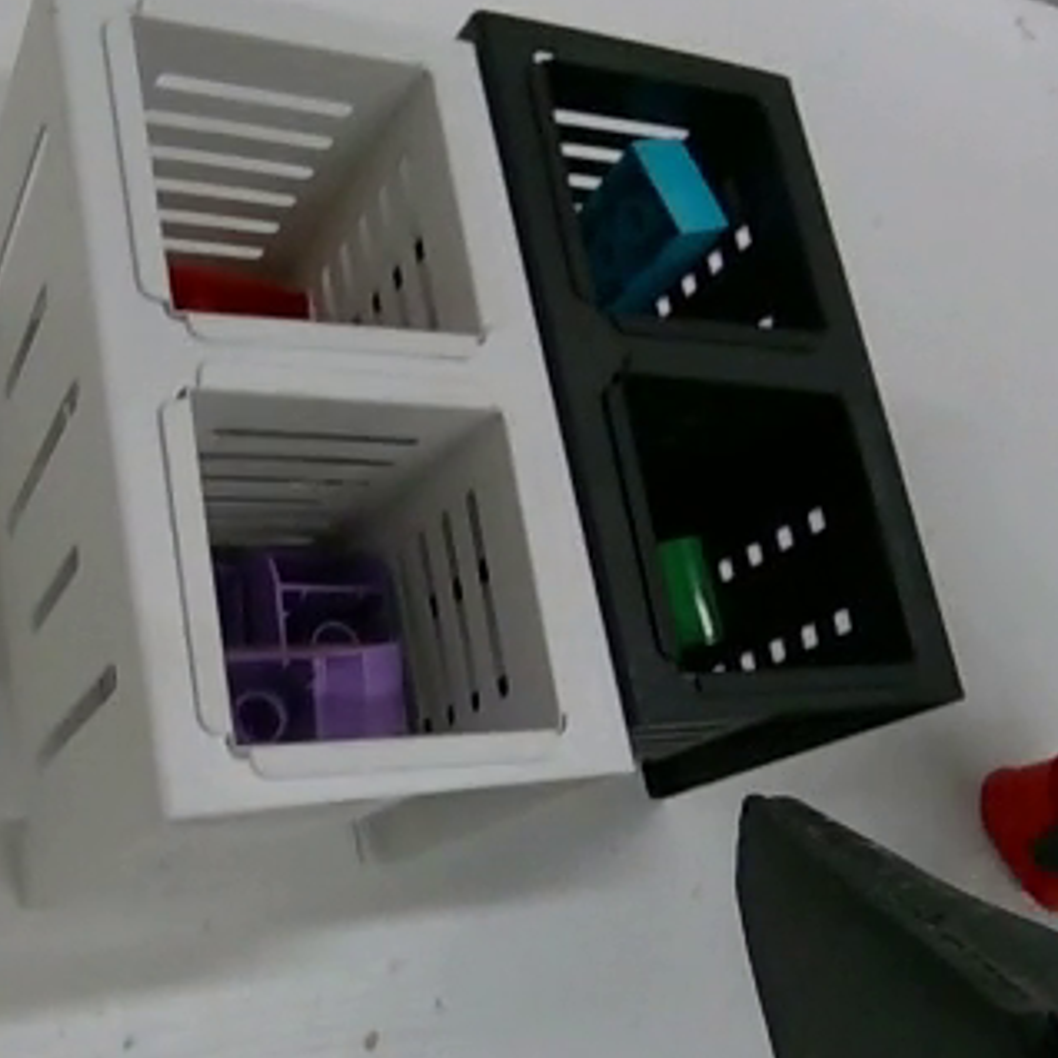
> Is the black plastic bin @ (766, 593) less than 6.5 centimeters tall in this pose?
no
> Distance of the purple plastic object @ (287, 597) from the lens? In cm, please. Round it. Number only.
33
